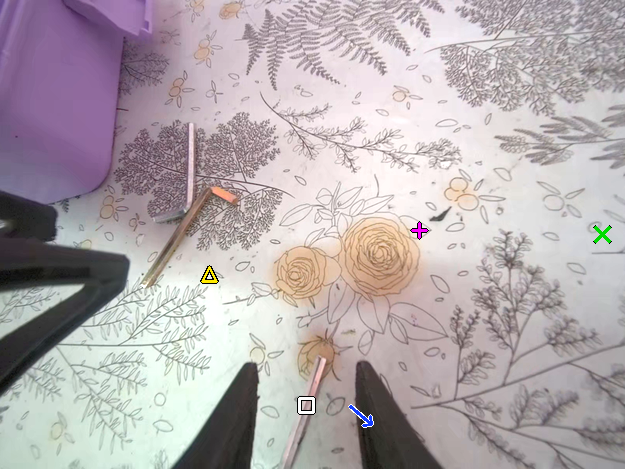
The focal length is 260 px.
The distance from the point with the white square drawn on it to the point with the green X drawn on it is 6 inches.
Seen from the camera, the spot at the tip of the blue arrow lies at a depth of 3 inches.
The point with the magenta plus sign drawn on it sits 5 inches from the camera.
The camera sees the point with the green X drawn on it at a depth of 5 inches.
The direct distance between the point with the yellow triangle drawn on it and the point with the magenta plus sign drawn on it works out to 5 inches.
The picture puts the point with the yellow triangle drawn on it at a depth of 6 inches.
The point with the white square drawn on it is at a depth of 5 inches.
